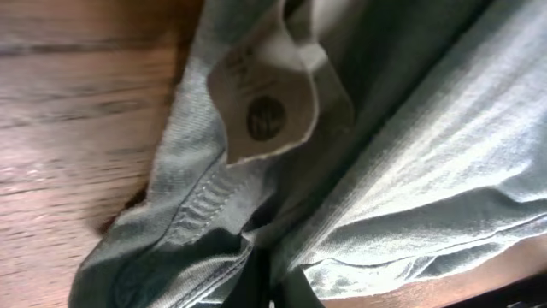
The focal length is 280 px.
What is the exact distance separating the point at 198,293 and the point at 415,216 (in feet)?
0.322

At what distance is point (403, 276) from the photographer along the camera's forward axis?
156 mm

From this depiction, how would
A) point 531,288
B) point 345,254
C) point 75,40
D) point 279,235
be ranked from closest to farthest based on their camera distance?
point 75,40 < point 279,235 < point 345,254 < point 531,288

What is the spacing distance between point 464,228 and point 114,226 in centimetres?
15.0

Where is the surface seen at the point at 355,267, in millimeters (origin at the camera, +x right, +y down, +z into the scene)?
(41, 57, 139)

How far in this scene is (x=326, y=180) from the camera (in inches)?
3.56

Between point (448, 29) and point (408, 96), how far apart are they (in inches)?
0.75

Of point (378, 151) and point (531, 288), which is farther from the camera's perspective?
point (531, 288)

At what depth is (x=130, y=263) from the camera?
0.091 metres

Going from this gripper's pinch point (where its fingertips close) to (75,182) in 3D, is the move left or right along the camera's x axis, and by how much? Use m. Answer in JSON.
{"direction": "left", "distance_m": 0.044}

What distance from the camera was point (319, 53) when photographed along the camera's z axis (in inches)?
2.63

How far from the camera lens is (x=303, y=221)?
9.5 centimetres

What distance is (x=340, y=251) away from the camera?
0.402ft

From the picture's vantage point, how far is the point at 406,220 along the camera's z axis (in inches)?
4.87

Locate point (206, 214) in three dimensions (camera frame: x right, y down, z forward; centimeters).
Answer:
(-2.1, 1.9, 8.7)

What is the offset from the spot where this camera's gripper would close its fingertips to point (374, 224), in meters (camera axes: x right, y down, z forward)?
(0.044, -0.004, 0.023)

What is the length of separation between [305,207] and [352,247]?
0.045 metres

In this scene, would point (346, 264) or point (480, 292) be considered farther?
point (480, 292)

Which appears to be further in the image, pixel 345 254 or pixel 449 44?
pixel 345 254

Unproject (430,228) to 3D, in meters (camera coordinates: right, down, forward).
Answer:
(0.074, 0.035, 0.131)

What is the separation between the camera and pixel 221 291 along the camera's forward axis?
0.366 feet

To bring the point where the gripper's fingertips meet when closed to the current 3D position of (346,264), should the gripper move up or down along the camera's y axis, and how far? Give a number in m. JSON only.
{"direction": "down", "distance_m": 0.020}

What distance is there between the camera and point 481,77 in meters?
0.081

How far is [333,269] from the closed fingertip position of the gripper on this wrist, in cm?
5.2

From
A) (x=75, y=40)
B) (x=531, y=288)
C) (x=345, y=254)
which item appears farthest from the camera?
(x=531, y=288)

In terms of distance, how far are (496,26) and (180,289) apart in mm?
127
